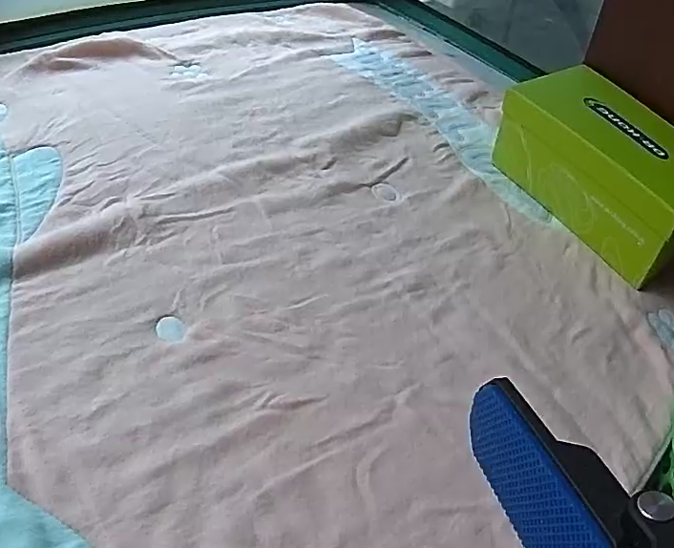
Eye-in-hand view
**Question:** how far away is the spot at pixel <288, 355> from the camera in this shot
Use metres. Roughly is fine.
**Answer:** 0.36 metres

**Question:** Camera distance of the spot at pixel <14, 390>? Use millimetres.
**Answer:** 295 millimetres

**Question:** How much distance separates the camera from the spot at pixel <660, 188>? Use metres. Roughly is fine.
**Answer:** 0.43 metres

